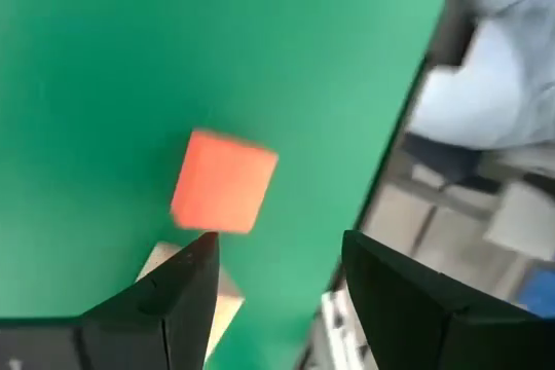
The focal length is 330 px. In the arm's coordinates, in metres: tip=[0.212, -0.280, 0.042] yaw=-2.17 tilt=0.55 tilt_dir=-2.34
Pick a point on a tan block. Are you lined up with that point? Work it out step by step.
Tan block: at (230, 299)
Going straight down, the gripper lands at: (251, 221)
Error right in the image ≈ -0.015 m
Error up in the image ≈ -0.022 m
Image right, in the arm's axes = (cos(yaw), sin(yaw)) = (cos(-2.17), sin(-2.17)) = (-0.564, -0.826)
Image up, in the arm's axes = (-sin(yaw), cos(yaw)) = (0.826, -0.564)
Move = error right × image right + error up × image up = -0.015 × (-0.564, -0.826) + (-0.022) × (0.826, -0.564) = (-0.010, 0.025) m
New position = tip + move = (0.212, -0.280) + (-0.010, 0.025) = (0.202, -0.255) m
Distance to move = √((-0.010)² + 0.025²) = 0.027 m
Lined up (within 0.02 m)? 0.027 ≥ 0.02, so no
